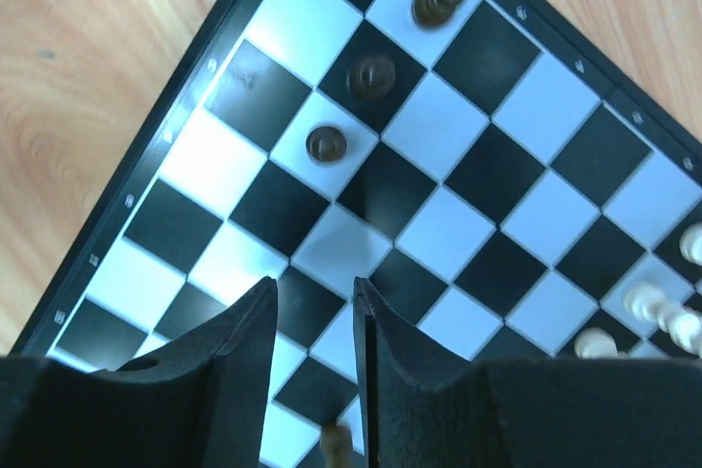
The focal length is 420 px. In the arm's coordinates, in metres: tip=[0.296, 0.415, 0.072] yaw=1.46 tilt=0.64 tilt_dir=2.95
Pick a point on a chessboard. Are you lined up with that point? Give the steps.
Chessboard: pixel (443, 158)
Where the gripper would land if lowered straight down: (314, 261)
Offset right in the picture ≈ 0.053 m
Offset up in the picture ≈ 0.043 m
Picture right, in the arm's axes = (cos(yaw), sin(yaw)) = (cos(1.46), sin(1.46)) = (0.111, 0.994)
Picture up, in the arm's axes = (-sin(yaw), cos(yaw)) = (-0.994, 0.111)
Move = offset right × picture right + offset up × picture up = 0.053 × (0.111, 0.994) + 0.043 × (-0.994, 0.111) = (-0.037, 0.057) m
Target = tip + move = (0.296, 0.415) + (-0.037, 0.057) = (0.259, 0.472) m
Distance to move = √((-0.037)² + 0.057²) = 0.068 m
Lined up (within 0.02 m)? 0.068 ≥ 0.02, so no
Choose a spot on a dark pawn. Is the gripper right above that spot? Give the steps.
Dark pawn: pixel (325, 140)
Where the gripper would land if lowered straight down: (314, 261)
Offset right in the picture ≈ 0.004 m
Offset up in the picture ≈ 0.051 m
Picture right, in the arm's axes = (cos(yaw), sin(yaw)) = (cos(1.46), sin(1.46)) = (0.111, 0.994)
Picture up, in the arm's axes = (-sin(yaw), cos(yaw)) = (-0.994, 0.111)
Move = offset right × picture right + offset up × picture up = 0.004 × (0.111, 0.994) + 0.051 × (-0.994, 0.111) = (-0.050, 0.010) m
Target = tip + move = (0.296, 0.415) + (-0.050, 0.010) = (0.246, 0.425) m
Distance to move = √((-0.050)² + 0.010²) = 0.051 m
Lined up (within 0.02 m)? 0.051 ≥ 0.02, so no
